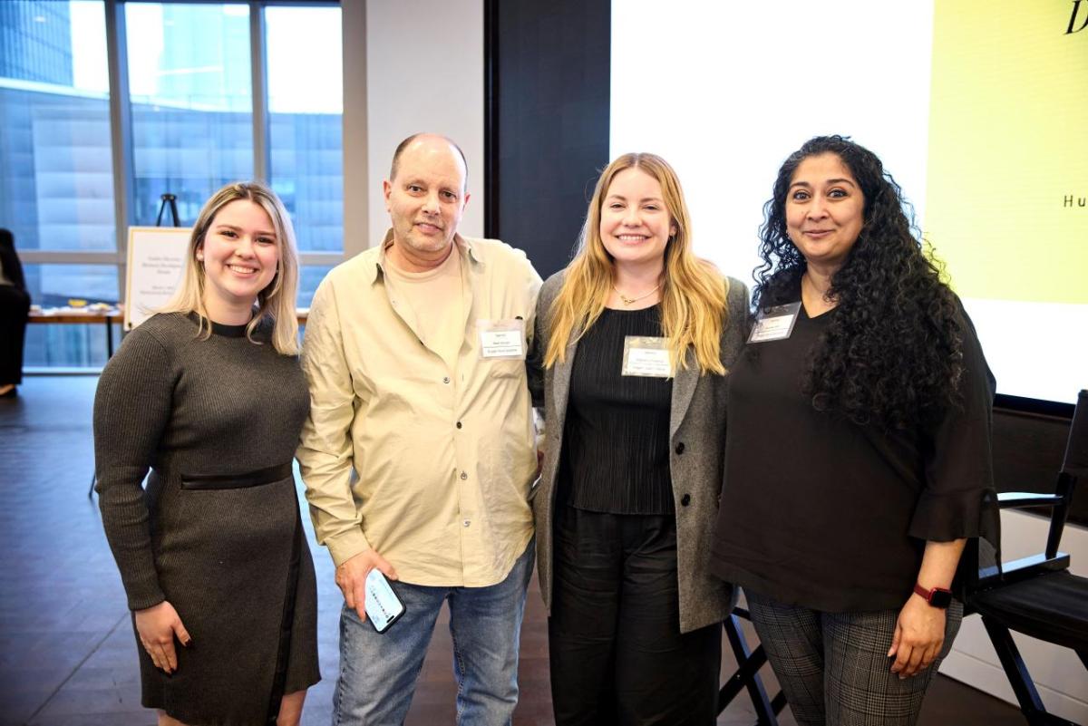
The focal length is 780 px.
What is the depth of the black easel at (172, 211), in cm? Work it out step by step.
Edge pixels: (172, 193), (172, 226)
Actual size ≈ 24.3 cm
Size in pixels = 226 - 193 = 33 px
Depth = focal length × actual size / size in pixels = 780 × 24.3 / 33 = 574.4 cm
